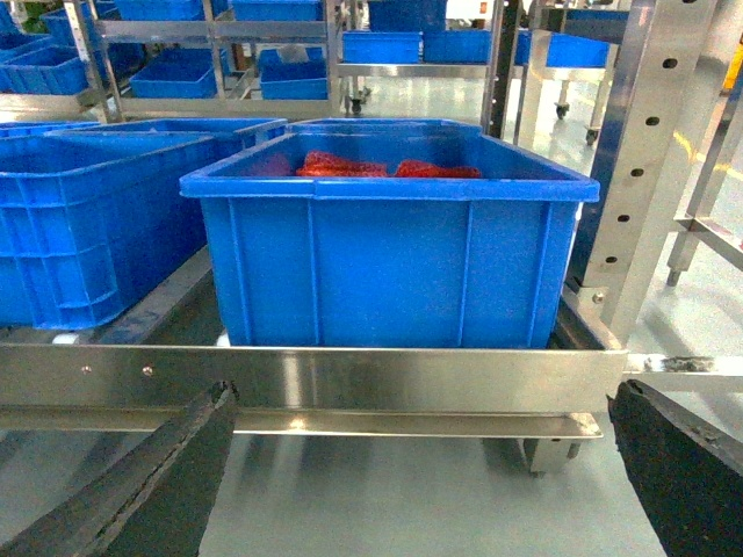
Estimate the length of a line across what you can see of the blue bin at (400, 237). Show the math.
Physical size ≈ 31.5 cm
Edges: (208, 235), (570, 240)
Size in pixels = √((570 − 208)² + (240 − 235)²) = 362 px
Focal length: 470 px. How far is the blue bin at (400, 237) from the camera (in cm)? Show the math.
Distance = focal length × physical size / size in pixels = 470 × 31.5 / 362 = 40.9 cm
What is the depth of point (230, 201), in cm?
38.4
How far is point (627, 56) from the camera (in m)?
0.427
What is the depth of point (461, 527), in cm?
67.0
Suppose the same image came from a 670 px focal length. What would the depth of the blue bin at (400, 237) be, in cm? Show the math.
Distance = focal length × physical size / size in pixels = 670 × 31.5 / 362 = 58.3 cm
